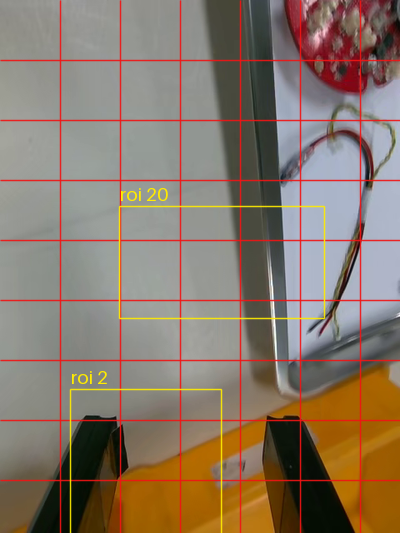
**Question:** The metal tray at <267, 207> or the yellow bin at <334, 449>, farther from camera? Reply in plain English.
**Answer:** Of the two, the metal tray at <267, 207> and the yellow bin at <334, 449>, the farther is the yellow bin.

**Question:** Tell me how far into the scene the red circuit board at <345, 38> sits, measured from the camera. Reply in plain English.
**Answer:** The photo places the red circuit board at <345, 38> at a depth of 175 mm.

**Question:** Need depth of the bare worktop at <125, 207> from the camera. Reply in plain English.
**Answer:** In camera coordinates, the bare worktop at <125, 207> has a depth of 177 mm.

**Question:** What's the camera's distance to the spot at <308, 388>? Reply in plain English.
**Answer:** The spot at <308, 388> sits 269 mm from the camera.

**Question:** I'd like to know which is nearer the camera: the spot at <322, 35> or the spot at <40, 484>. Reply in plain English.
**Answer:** In the depth comparison of the spot at <322, 35> and the spot at <40, 484>, the closer one is the spot at <322, 35>.

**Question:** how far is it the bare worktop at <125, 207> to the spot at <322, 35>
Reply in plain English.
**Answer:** The 3D distance between the bare worktop at <125, 207> and the spot at <322, 35> comes to 138 mm.

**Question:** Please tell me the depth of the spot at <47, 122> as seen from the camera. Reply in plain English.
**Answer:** The estimated depth of the spot at <47, 122> from the camera is 149 mm.

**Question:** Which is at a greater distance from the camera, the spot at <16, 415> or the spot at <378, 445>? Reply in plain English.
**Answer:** Of the spot at <16, 415> and the spot at <378, 445>, the camera is farther from the spot at <378, 445>.

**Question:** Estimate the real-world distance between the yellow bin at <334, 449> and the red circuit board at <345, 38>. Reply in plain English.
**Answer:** A string stretched from the yellow bin at <334, 449> to the red circuit board at <345, 38> would measure 284 mm.

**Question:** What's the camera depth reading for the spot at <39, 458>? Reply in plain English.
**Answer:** Judging by eye, the spot at <39, 458> is 229 mm from the camera.

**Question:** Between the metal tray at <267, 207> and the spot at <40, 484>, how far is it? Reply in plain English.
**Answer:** The Euclidean distance from the spot at <40, 484> to the metal tray at <267, 207> measures 256 mm.

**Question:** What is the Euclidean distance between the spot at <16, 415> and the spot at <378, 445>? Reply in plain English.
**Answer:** The straight-line distance between the spot at <16, 415> and the spot at <378, 445> is 273 mm.

